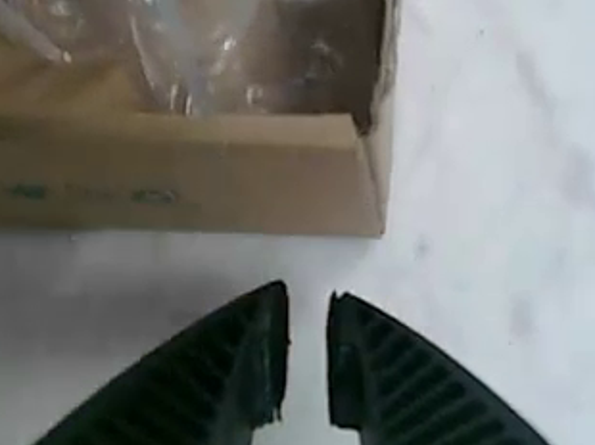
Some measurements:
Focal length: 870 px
Q: Of point (457, 8) and point (217, 200), which one is farther from the camera?
A: point (457, 8)
Q: What's the z-distance of point (142, 62) from the camera? (Unit: millimetres) Leave out the unit.
A: 203
Q: Camera distance of point (221, 131)? (Unit: millimetres) Leave out the unit.
A: 128
Q: For this image, determine the depth of point (290, 221). (Unit: millimetres) Leave out the unit.
A: 174
Q: From the viewpoint of this shot, is point (166, 275) under 100 mm away? Reply YES or NO.
A: NO
